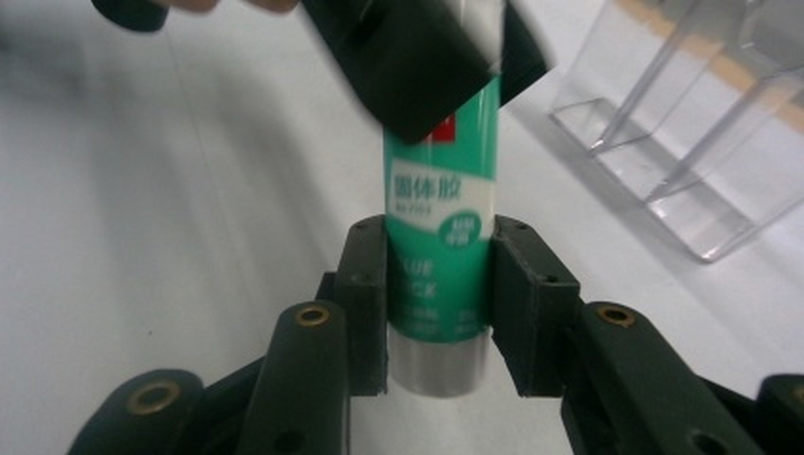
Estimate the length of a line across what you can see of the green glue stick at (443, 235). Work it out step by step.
Physical size ≈ 2.0 cm
Endpoints: (390, 234), (488, 237)
Apparent size = sqrt((488 - 390)^2 + (237 - 234)^2) = 98 px
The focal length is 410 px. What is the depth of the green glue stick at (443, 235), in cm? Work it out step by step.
Distance = focal length * physical size / apparent size = 410 * 2.0 / 98 = 8.4 cm
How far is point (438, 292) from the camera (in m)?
0.09
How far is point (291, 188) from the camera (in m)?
0.19
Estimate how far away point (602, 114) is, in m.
0.27
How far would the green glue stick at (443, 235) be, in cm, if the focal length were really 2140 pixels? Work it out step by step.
Distance = focal length * physical size / apparent size = 2140 * 2.0 / 98 = 43.7 cm
